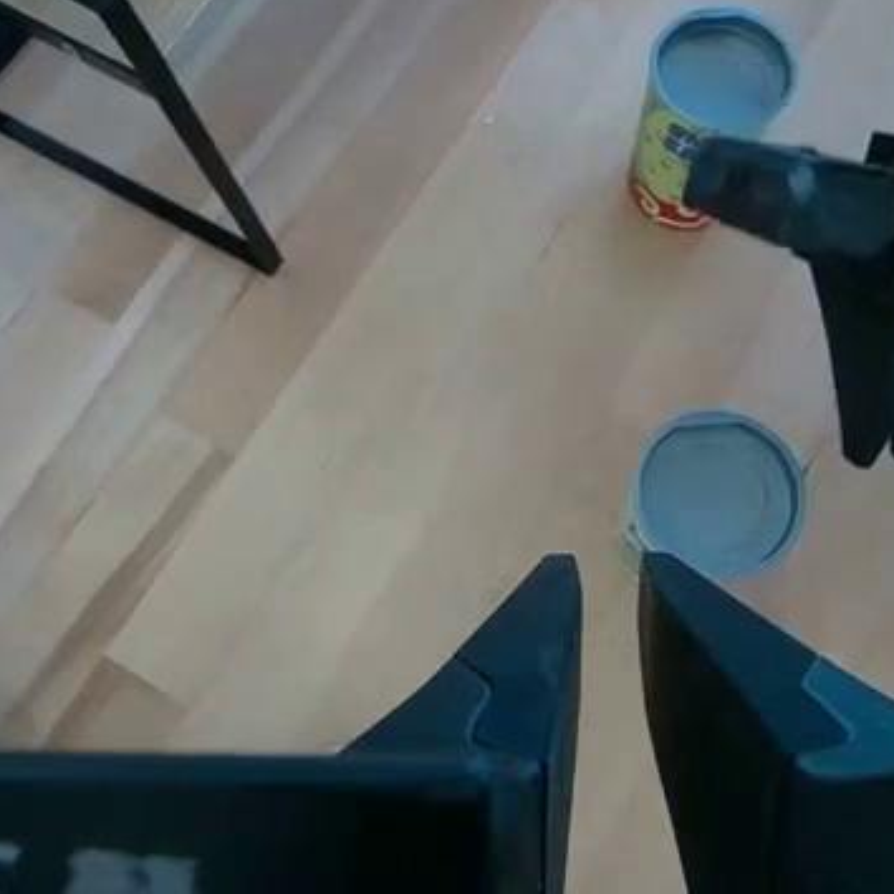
Suppose someone at the camera is told the yellow-green can @ (723, 69) is rightward of the black frame rail @ (145, 74). Were they told the truth? -> Yes.
Which side of the black frame rail @ (145, 74), left or right as the camera sees it, would you poke so that it slides closer to the yellow-green can @ (723, 69)? -> Left.
